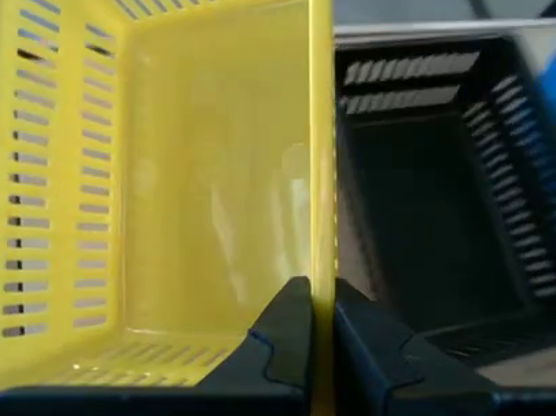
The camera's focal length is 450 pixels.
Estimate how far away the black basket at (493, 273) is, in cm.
27.6
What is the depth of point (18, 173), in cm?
14.3
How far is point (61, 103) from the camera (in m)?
0.160
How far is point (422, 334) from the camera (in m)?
0.275
